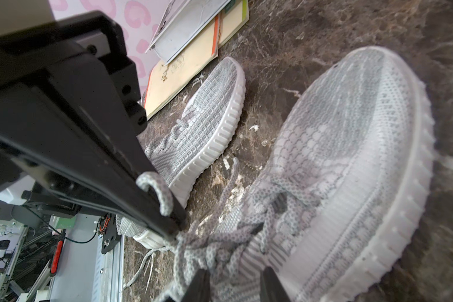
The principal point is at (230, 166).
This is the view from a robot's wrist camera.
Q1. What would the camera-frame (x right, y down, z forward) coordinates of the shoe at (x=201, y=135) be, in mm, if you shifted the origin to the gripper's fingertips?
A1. -35, -85, 131

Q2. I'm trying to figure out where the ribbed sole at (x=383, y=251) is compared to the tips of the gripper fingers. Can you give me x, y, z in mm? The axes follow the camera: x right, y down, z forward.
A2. 75, -12, 2

